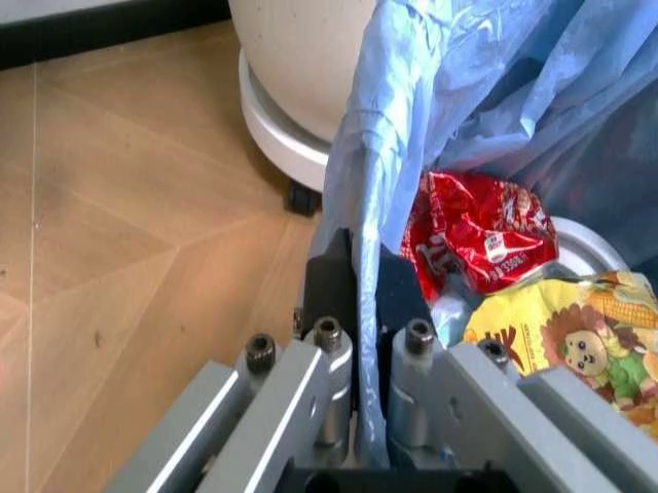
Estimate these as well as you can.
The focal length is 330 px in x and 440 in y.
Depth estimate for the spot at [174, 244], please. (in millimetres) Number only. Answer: 502
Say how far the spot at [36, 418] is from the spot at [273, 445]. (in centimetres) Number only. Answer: 48.4
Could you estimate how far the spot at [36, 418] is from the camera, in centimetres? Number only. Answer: 39.0
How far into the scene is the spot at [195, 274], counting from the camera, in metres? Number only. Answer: 0.485
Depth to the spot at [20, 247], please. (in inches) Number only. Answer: 18.9
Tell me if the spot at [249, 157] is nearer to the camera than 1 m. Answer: Yes
